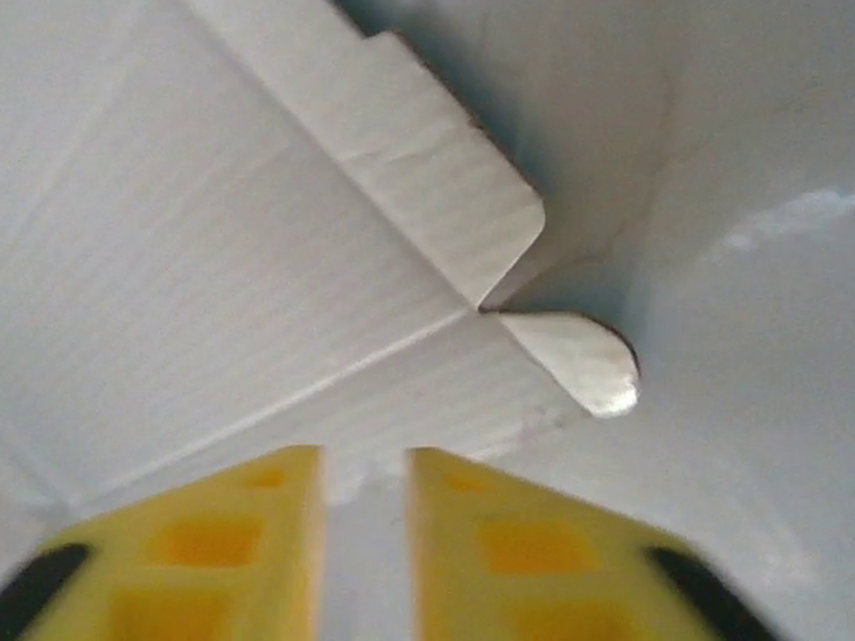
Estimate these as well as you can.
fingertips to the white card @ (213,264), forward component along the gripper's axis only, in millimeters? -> 44 millimeters.
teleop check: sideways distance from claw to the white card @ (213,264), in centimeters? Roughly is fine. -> Left by 3 centimeters.
